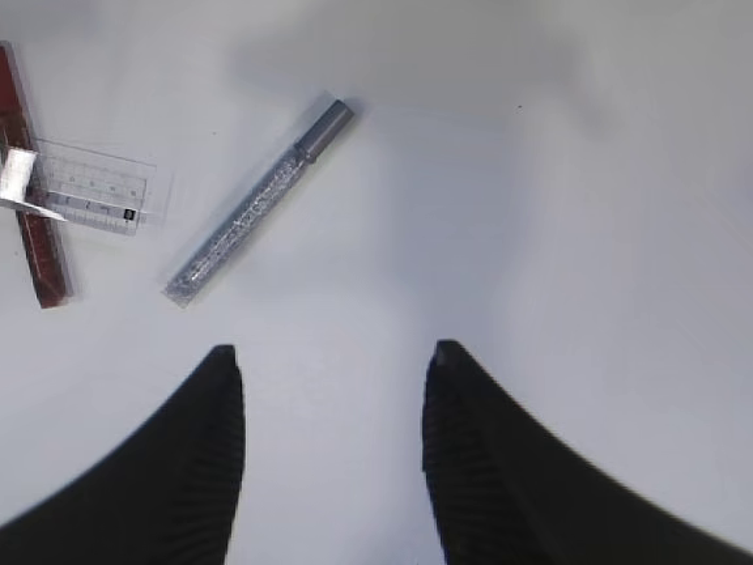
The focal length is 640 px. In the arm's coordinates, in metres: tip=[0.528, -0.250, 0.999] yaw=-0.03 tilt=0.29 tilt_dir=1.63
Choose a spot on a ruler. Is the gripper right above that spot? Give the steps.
Ruler: at (89, 188)
Where the gripper would land: (334, 219)
Offset right in the image ≈ -0.123 m
Offset up in the image ≈ 0.015 m
Image right, in the arm's axes = (cos(yaw), sin(yaw)) = (cos(-0.03), sin(-0.03)) = (1.000, -0.030)
Image up, in the arm's axes = (-sin(yaw), cos(yaw)) = (0.030, 1.000)
Move = offset right * image right + offset up * image up = -0.123 * (1.000, -0.030) + 0.015 * (0.030, 1.000) = (-0.123, 0.019) m
New position = tip + move = (0.528, -0.250) + (-0.123, 0.019) = (0.405, -0.231) m
Length of the move = sqrt((-0.123)^2 + 0.019^2) = 0.124 m
Lined up (within 0.02 m)? 0.124 >= 0.02, so no
